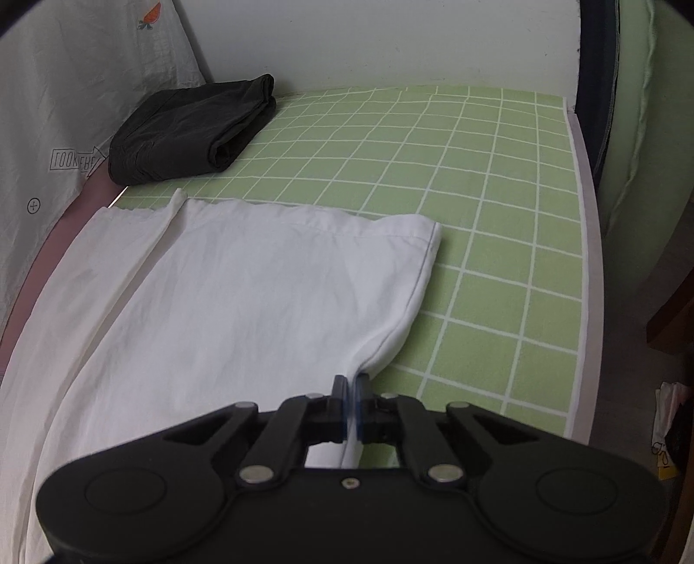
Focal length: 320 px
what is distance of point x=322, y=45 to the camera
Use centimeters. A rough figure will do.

Around 37 centimeters.

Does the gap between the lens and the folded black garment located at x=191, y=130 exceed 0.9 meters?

nope

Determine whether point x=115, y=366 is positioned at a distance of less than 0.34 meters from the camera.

yep

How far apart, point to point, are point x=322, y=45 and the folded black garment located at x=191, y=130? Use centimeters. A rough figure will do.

Roughly 23 centimeters in a straight line.

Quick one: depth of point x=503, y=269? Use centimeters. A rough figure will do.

The depth is 19 centimeters.

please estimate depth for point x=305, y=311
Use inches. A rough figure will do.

8 inches, roughly.

